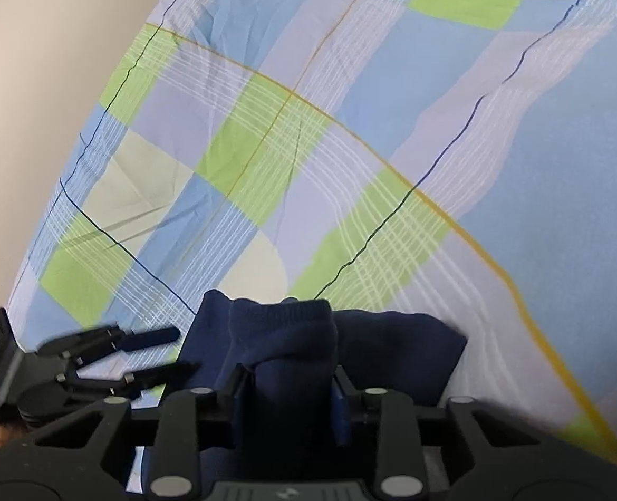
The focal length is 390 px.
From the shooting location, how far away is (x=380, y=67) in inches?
16.72

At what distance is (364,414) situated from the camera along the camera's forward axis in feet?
0.297

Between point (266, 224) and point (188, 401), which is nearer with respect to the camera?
point (188, 401)

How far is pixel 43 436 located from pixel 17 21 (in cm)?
121.0

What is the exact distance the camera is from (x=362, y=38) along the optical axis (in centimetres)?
44.0

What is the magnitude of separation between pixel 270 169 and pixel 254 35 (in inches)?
8.05

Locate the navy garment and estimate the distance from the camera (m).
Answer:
(280,330), 0.120 m

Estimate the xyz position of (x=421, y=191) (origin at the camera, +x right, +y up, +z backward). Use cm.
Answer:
(8.2, 4.4, -28.0)

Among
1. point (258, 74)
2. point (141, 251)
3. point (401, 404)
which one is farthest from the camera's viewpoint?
point (141, 251)

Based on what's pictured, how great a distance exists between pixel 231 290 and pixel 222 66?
1.096 ft

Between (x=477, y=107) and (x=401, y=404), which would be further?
(x=477, y=107)

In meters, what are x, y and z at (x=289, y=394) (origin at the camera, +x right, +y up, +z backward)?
(-0.005, -0.042, -0.111)

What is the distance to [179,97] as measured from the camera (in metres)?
0.564

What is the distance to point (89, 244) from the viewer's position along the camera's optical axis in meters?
0.621

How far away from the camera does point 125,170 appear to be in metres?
0.598

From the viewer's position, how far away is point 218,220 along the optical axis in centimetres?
57.3

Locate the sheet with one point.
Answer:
[348,125]

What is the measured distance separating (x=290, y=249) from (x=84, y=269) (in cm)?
40.2

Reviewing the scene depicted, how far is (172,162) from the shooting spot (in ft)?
1.913
